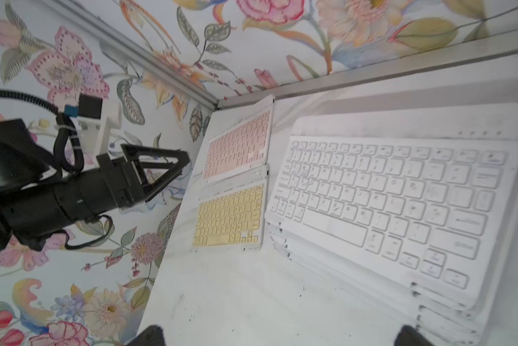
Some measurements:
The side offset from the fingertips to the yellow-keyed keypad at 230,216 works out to 10.1 centimetres to the left.
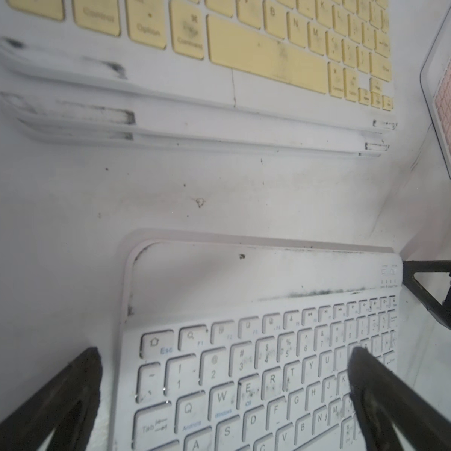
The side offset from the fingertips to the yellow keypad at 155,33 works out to 2.6 centimetres to the left.
